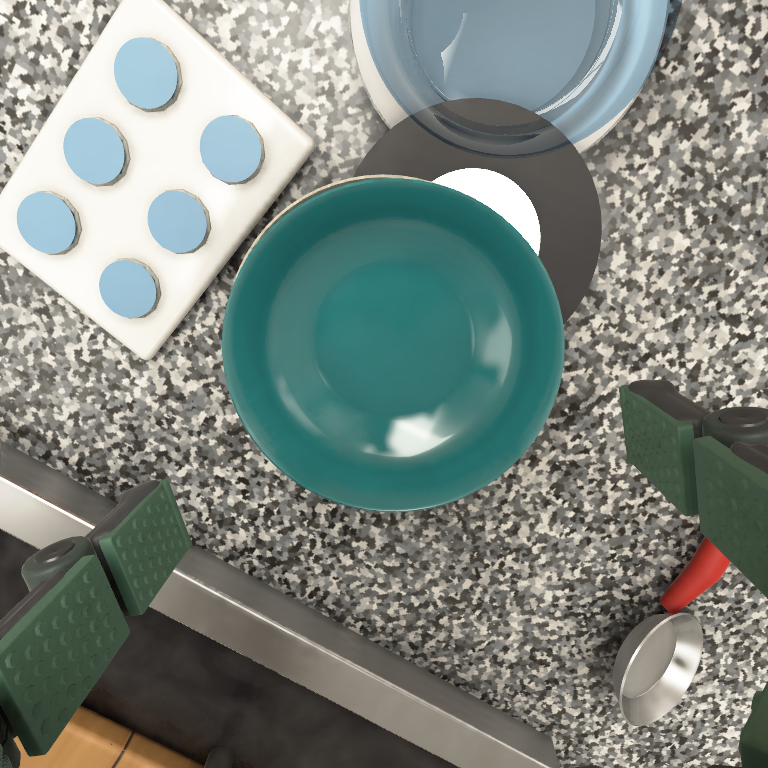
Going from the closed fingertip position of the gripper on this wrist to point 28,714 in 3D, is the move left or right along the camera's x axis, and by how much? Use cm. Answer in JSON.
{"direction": "left", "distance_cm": 7.2}

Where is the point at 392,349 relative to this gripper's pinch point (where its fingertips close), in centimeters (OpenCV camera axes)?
(0.2, -4.7, 16.3)

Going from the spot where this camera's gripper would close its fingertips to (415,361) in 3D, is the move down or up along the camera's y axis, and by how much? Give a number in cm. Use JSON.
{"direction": "up", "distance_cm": 4.0}

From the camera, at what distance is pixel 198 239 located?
334mm

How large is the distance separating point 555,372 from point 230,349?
173mm

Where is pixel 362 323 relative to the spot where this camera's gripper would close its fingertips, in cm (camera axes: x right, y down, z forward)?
(-1.6, -6.2, 15.9)

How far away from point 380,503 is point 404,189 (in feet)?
0.562

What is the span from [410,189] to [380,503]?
17.2 cm

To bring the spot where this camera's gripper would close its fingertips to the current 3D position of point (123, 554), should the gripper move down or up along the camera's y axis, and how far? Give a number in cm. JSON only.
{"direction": "down", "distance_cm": 1.8}

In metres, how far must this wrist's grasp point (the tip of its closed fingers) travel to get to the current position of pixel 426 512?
0.242

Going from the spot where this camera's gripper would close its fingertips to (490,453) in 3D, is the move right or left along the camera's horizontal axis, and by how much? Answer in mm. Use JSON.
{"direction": "right", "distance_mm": 59}

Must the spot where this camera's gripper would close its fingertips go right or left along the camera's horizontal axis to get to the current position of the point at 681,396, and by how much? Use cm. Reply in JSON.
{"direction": "right", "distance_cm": 7.4}

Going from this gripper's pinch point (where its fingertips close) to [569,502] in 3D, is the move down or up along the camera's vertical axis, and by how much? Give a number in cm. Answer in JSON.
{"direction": "down", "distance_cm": 5.9}

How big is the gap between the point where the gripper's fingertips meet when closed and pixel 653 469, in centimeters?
7.2

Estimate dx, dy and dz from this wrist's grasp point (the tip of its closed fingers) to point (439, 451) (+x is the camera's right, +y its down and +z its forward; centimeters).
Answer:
(3.1, 1.5, 16.9)

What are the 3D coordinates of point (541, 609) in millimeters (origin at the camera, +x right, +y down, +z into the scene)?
(120, 172, 419)

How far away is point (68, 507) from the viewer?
1.231ft

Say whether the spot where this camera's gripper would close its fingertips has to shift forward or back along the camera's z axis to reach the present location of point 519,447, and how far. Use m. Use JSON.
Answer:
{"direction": "forward", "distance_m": 0.134}

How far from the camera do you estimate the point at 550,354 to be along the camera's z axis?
0.292 metres

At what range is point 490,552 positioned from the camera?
1.334ft
